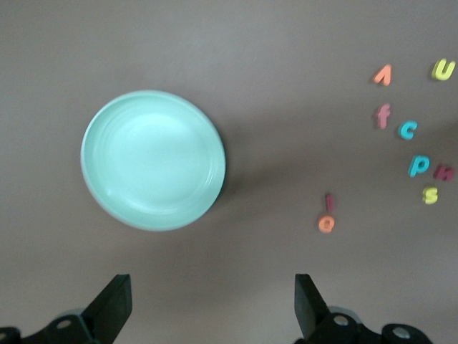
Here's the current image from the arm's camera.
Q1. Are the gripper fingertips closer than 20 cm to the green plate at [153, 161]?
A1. No.

